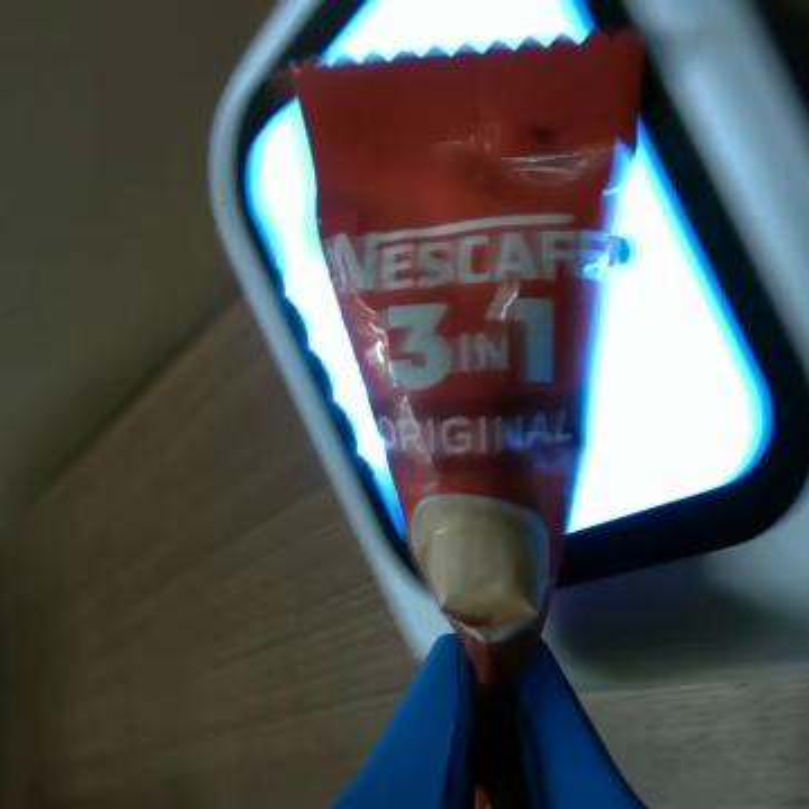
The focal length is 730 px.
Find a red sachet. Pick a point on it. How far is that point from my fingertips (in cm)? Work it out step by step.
Where the fingertips would meet: pixel (493, 669), depth ≈ 9.5 cm
Red sachet: pixel (468, 142), depth ≈ 7.2 cm
Forward = object depth − fingertip depth = 7.2 − 9.5 = -2.3 cm
Right of the fingertips ≈ -0.2 cm
Down from the fingertips ≈ -6.1 cm
Total distance = √(forward² + right² + down²) = √((-2.3)² + (-0.2)² + (-6.1)²) = 6.5 cm
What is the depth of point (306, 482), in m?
0.272
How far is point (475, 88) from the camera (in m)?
0.071
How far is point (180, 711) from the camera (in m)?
0.339
